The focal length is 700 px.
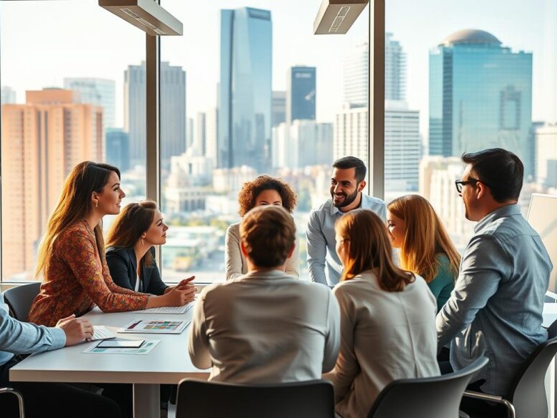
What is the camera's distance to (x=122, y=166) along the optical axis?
182 inches

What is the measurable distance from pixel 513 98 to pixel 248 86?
1.73 m

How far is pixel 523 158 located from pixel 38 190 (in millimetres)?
3213

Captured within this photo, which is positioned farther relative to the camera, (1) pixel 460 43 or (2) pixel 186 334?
(1) pixel 460 43

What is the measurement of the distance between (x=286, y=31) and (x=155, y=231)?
1.73m

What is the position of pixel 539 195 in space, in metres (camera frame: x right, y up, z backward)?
(1.43, 0.07, -3.87)

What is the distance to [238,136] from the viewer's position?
15.2 feet

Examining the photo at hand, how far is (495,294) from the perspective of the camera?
2682mm

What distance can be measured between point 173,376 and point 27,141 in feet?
9.50

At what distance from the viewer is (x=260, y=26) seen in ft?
15.0

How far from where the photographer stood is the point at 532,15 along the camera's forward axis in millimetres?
4546

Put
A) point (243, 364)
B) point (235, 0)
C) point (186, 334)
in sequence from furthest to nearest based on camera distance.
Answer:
point (235, 0)
point (186, 334)
point (243, 364)

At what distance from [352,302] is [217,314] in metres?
0.45

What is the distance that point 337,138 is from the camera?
15.1ft

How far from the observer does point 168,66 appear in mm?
4588

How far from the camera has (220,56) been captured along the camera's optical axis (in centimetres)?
460

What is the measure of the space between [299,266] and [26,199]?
1891 millimetres

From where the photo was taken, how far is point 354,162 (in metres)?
4.21

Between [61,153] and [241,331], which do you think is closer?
[241,331]

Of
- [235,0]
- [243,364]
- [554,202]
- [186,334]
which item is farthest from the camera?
[235,0]

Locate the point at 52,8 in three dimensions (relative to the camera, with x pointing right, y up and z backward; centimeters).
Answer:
(-149, 132, -457)

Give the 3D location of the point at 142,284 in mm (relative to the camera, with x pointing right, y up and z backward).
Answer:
(-721, -398, -3689)

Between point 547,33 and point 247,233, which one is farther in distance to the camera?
point 547,33
